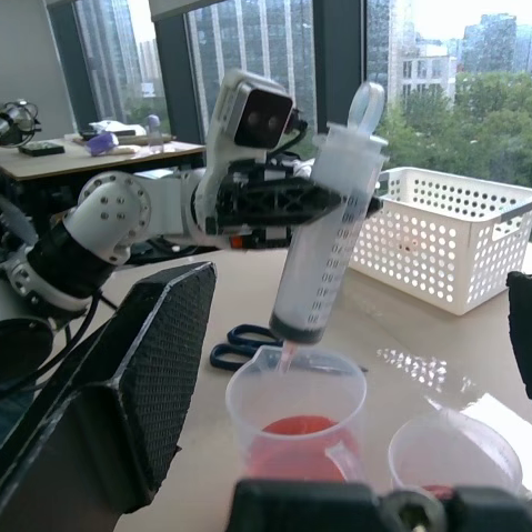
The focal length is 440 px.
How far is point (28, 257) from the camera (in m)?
0.35
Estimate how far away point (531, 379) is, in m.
0.09
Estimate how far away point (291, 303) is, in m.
0.30
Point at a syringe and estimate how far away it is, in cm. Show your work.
Pixel: (350, 159)
Edge pixels: (288, 340), (375, 84)
Size in pixels = sqrt((375 - 288)**2 + (340 - 84)**2) = 270 px
Physical size ~ 17.5 cm
Depth = focal length * physical size / size in pixels = 440 * 17.5 / 270 = 28.5 cm
